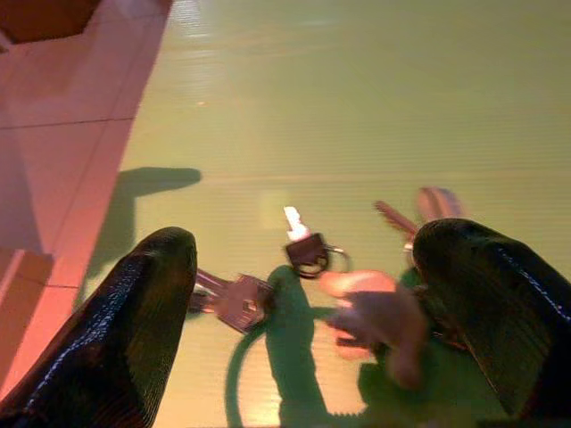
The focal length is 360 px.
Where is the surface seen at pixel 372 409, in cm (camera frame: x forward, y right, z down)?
(13.3, 3.2, 7.4)

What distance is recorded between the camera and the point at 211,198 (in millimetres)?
189

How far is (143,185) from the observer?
0.204 metres

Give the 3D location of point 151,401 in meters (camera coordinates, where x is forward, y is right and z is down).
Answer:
(0.073, -0.027, 0.039)

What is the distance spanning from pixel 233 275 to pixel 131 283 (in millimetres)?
97

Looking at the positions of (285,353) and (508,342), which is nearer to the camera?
(508,342)

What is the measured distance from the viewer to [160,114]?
9.03 inches

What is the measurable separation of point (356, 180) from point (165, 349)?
125mm

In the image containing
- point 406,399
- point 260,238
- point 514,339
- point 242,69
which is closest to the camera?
point 514,339

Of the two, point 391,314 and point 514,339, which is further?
point 391,314

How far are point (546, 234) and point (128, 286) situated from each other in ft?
0.548

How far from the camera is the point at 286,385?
14.3cm

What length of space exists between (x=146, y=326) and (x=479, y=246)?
2.79 inches

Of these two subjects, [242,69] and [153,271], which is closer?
[153,271]

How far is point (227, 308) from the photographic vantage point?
15.3cm

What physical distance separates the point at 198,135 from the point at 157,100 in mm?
49

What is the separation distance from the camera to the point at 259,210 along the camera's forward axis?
0.587ft

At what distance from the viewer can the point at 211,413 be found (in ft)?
0.464

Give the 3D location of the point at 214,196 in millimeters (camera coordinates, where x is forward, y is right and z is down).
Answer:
(189, -37, -7)

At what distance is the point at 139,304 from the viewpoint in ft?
0.222

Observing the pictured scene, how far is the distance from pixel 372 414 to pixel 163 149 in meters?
0.173

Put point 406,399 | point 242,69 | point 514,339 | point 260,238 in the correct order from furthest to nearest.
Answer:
point 242,69 → point 260,238 → point 406,399 → point 514,339

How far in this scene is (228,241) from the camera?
0.174m
